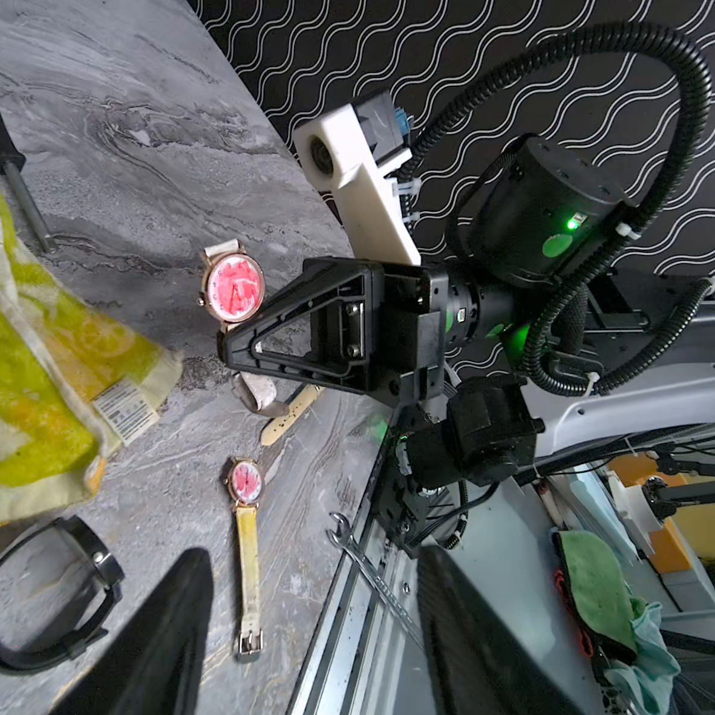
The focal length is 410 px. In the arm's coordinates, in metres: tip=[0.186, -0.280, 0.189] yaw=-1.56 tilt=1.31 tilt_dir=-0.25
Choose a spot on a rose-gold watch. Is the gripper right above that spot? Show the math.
Rose-gold watch: at (235, 289)
Spot straight below the gripper: (72, 649)
Offset right in the image ≈ -0.015 m, after correcting for the viewing angle (in raw pixels, the point is right of the landing spot)
Offset up in the image ≈ 0.116 m
Image right, in the arm's axes = (cos(yaw), sin(yaw)) = (cos(-1.56), sin(-1.56)) = (0.011, -1.000)
Image up, in the arm's axes = (-sin(yaw), cos(yaw)) = (1.000, 0.011)
Move = offset right × image right + offset up × image up = -0.015 × (0.011, -1.000) + 0.116 × (1.000, 0.011) = (0.116, 0.016) m
New position = tip + move = (0.186, -0.280) + (0.116, 0.016) = (0.302, -0.264) m
Distance to move = √(0.116² + 0.016²) = 0.117 m
Lined up (within 0.02 m)? 0.117 ≥ 0.02, so no
